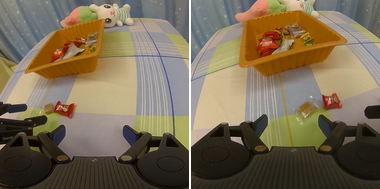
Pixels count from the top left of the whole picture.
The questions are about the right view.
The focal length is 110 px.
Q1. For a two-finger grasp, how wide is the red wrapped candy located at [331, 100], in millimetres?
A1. 24 mm

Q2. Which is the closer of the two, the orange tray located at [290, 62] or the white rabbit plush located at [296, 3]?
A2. The orange tray

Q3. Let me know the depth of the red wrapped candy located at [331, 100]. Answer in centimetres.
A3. 17.7 cm

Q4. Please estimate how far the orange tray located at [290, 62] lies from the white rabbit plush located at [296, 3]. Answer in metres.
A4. 0.347 m

